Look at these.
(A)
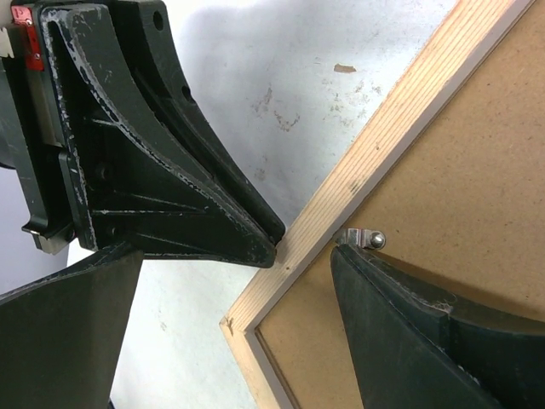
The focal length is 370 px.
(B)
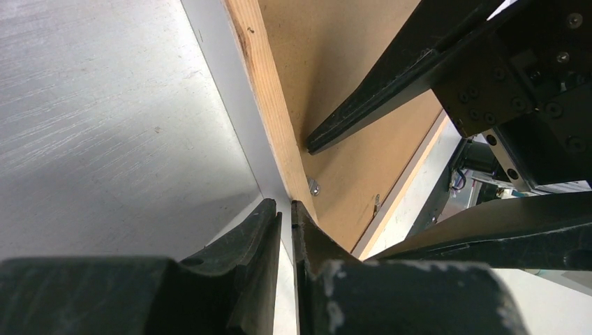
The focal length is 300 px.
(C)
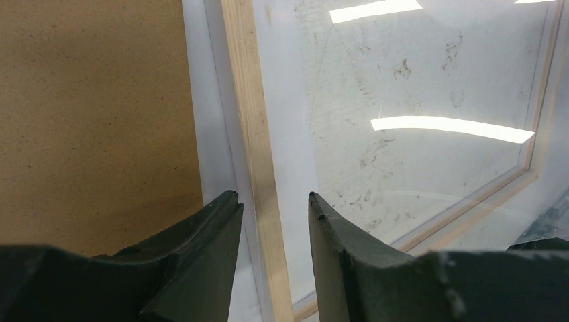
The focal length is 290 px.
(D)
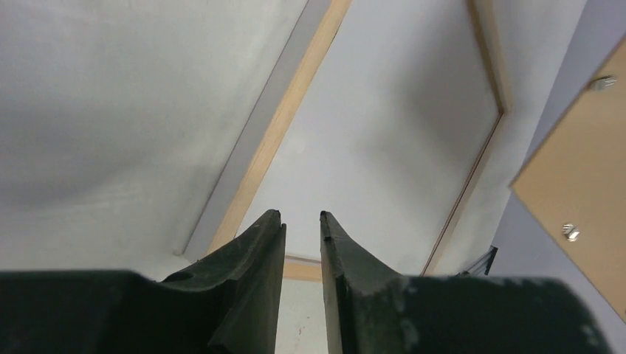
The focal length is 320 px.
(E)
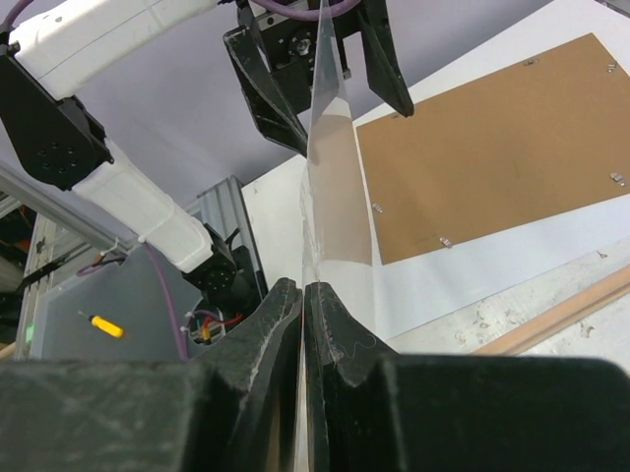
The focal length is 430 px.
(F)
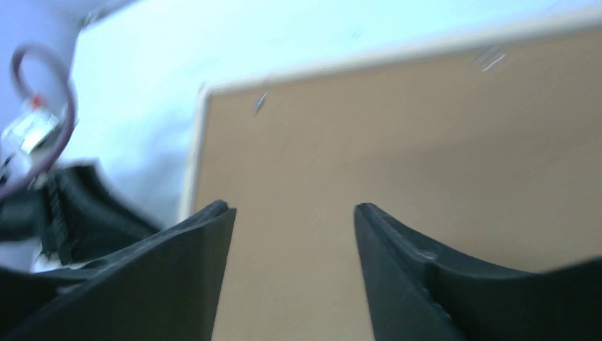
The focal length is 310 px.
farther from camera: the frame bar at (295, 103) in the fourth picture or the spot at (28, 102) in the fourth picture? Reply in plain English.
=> The frame bar at (295, 103) in the fourth picture is deeper.
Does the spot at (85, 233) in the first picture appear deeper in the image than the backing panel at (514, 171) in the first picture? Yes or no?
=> yes
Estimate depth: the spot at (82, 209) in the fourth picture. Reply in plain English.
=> Estimated at 157mm.
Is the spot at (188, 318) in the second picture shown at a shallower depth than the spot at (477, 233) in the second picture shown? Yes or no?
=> yes
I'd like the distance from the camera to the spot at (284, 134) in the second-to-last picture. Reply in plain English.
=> That's 384mm.
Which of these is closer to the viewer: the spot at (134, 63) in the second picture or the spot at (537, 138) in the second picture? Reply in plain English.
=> I'd say the spot at (134, 63) in the second picture.
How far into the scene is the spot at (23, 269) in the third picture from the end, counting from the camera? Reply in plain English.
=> 153mm from the camera.
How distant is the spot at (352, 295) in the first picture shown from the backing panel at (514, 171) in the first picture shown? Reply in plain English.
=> I'd say 62mm.
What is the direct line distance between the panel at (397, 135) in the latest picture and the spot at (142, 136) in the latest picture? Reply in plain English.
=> About 390mm.
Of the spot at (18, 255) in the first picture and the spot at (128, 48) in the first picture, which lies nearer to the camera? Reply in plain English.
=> I'd say the spot at (128, 48) in the first picture.
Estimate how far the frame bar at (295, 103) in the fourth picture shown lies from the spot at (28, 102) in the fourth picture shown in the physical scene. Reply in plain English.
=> Best guess: 131mm.
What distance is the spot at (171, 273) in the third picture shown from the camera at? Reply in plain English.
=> Looks like 61mm.
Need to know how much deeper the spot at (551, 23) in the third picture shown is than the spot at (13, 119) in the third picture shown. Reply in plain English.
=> About 240mm.
